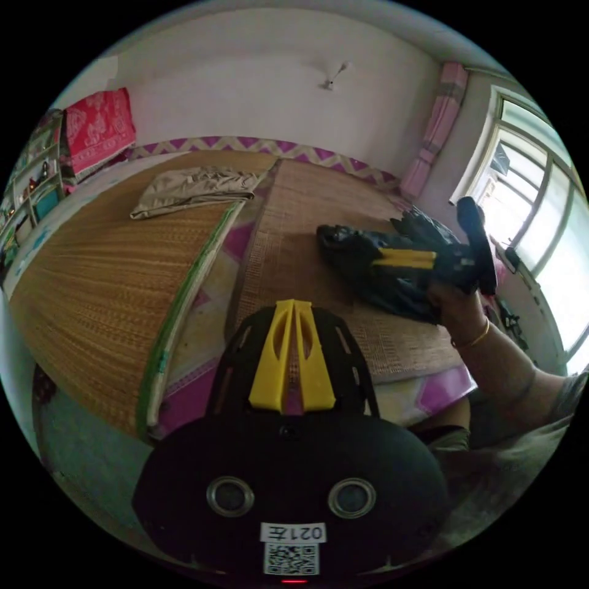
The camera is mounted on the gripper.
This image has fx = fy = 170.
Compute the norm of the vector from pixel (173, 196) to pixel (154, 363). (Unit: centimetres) ~53.3 centimeters.
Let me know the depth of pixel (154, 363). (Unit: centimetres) ~20.3 centimeters.
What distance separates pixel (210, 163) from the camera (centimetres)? ~96.0 centimeters.
